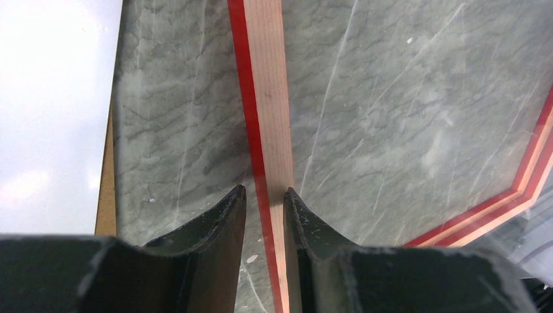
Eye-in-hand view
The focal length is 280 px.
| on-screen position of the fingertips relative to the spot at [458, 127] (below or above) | below |
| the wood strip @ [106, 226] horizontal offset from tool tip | left 0.07 m |
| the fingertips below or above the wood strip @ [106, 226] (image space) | above |
